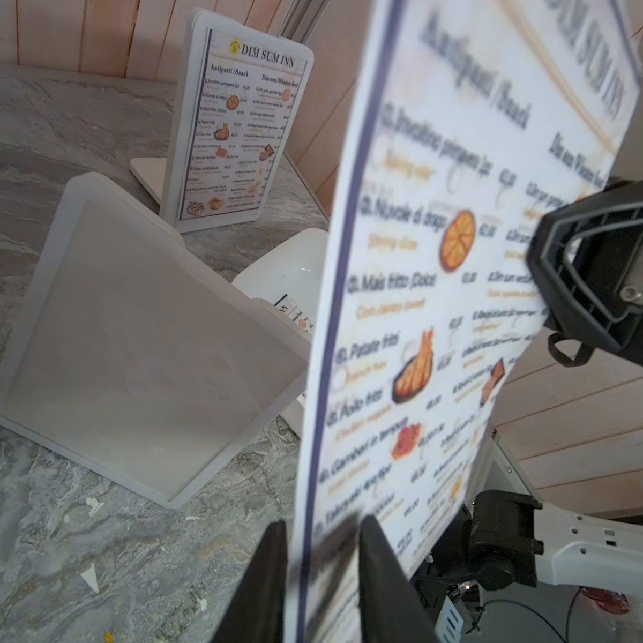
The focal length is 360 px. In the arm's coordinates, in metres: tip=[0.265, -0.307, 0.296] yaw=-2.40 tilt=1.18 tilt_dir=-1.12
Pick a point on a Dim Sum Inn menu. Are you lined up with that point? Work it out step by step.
Dim Sum Inn menu: pixel (498, 88)
Spot straight below the gripper: (323, 532)
Gap right in the image ~ -0.013 m (as if seen from straight overhead; perspective puts the point's pixel right of the landing spot)
Gap up in the image ~ 0.065 m
Image right, in the arm's axes = (cos(yaw), sin(yaw)) = (cos(-2.40), sin(-2.40)) = (-0.737, -0.675)
Image up, in the arm's axes = (-sin(yaw), cos(yaw)) = (0.675, -0.737)
Move = gap right * image right + gap up * image up = -0.013 * (-0.737, -0.675) + 0.065 * (0.675, -0.737) = (0.053, -0.039) m
New position = tip + move = (0.265, -0.307) + (0.053, -0.039) = (0.318, -0.346) m
Distance to move = sqrt(0.053**2 + (-0.039)**2) = 0.066 m
Lined up (within 0.02 m)? 0.066 >= 0.02, so no
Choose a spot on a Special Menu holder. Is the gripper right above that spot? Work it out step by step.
Special Menu holder: pixel (244, 70)
Spot straight below the gripper: (323, 532)
Gap right in the image ~ -0.038 m
Gap up in the image ~ 0.397 m
Image right, in the arm's axes = (cos(yaw), sin(yaw)) = (cos(-2.40), sin(-2.40)) = (-0.737, -0.675)
Image up, in the arm's axes = (-sin(yaw), cos(yaw)) = (0.675, -0.737)
Move = gap right * image right + gap up * image up = -0.038 * (-0.737, -0.675) + 0.397 * (0.675, -0.737) = (0.296, -0.267) m
New position = tip + move = (0.265, -0.307) + (0.296, -0.267) = (0.561, -0.574) m
Distance to move = sqrt(0.296**2 + (-0.267)**2) = 0.399 m
Lined up (within 0.02 m)? 0.399 >= 0.02, so no
